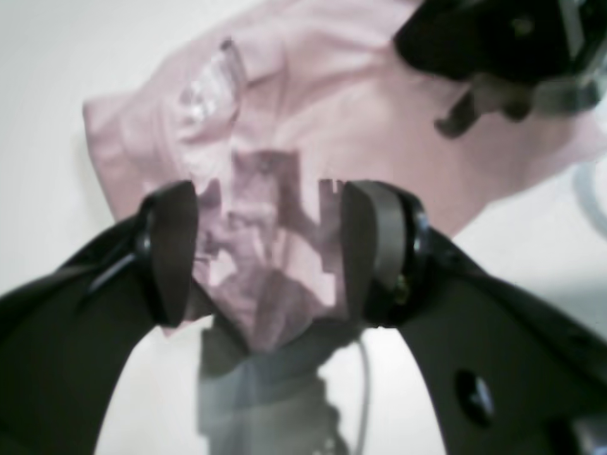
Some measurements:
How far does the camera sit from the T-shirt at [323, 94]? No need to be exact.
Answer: 208mm from the camera.
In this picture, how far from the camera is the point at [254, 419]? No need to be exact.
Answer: Depth: 207mm.
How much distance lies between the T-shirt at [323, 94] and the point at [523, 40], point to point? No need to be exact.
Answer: roughly 102mm
